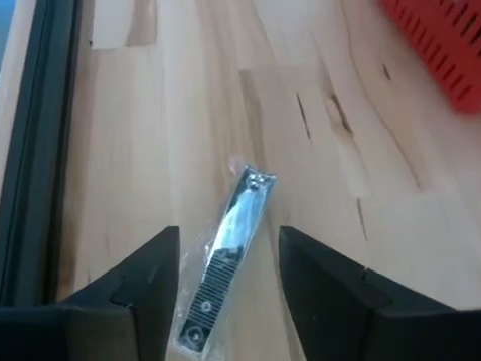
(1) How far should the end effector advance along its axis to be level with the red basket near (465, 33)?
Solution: 7.7 centimetres
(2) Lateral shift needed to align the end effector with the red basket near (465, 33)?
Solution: right 11.7 centimetres
